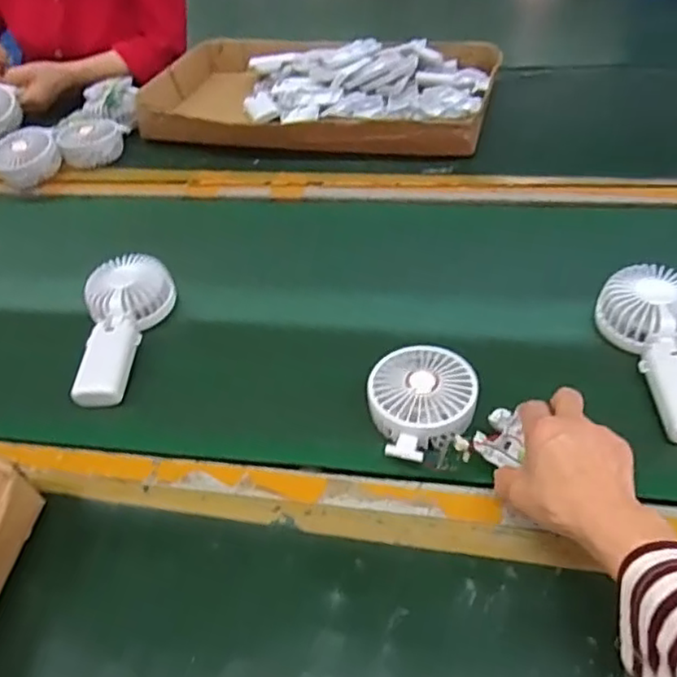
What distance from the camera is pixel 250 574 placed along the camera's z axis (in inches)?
17.94

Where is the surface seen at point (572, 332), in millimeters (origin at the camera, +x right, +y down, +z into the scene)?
(231, -6, 630)

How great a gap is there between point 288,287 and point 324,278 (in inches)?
1.89

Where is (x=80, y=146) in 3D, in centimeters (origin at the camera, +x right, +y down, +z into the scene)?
(-38.1, -28.3, 94.4)

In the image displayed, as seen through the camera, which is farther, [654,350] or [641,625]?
[654,350]

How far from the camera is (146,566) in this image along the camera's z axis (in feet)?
1.543

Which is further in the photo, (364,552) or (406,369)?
(406,369)

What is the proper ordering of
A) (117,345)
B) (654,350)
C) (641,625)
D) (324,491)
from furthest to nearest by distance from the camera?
(117,345) → (654,350) → (324,491) → (641,625)

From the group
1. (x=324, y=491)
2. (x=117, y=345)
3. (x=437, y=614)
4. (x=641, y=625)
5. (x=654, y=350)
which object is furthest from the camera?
(x=117, y=345)

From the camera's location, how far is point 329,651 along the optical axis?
1.365 feet

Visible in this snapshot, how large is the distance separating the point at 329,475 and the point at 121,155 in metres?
0.693

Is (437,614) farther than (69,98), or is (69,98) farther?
(69,98)

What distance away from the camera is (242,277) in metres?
0.842

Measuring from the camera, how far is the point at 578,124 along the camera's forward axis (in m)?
1.104

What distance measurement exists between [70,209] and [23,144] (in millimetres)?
114

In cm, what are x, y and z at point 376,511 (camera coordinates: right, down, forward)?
(2.8, 12.9, 47.6)

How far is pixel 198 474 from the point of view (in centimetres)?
51.6

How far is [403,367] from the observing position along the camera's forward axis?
536 millimetres

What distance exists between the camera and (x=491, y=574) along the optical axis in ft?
1.438

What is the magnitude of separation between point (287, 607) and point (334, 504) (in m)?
0.082

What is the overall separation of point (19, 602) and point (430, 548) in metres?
0.302

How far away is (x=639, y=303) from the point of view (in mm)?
572

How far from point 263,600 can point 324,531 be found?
64mm
